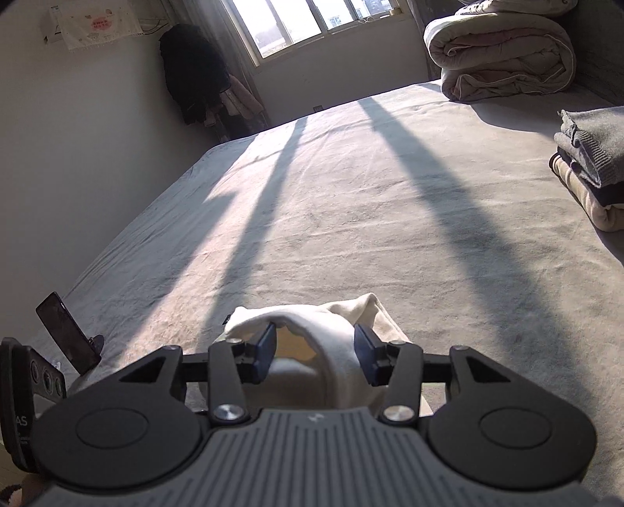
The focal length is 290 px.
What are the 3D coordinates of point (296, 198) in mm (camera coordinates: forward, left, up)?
(556, 34, 118)

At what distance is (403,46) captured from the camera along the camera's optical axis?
5.554 ft

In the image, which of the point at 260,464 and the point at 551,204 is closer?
the point at 260,464

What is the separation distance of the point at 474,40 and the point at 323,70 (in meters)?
1.777

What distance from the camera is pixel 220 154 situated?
144.3 cm

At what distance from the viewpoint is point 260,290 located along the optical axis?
0.372 m

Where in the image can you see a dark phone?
(66, 337)

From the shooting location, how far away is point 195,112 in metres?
2.100

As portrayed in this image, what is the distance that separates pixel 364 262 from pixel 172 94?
2565 millimetres

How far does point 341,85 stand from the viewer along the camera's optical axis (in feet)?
6.786

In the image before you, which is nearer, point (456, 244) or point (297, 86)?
point (456, 244)

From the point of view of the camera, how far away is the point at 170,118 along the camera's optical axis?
2016mm

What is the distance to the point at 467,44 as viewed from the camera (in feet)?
1.853

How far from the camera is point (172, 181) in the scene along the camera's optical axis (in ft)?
6.657

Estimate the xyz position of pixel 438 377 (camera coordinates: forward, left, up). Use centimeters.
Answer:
(8.2, -4.0, -3.8)

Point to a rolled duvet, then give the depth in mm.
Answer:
[502,54], 533 mm

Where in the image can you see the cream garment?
(335, 343)

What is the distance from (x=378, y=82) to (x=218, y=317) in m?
2.274

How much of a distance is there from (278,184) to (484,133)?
479 millimetres

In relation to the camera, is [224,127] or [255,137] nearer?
[255,137]
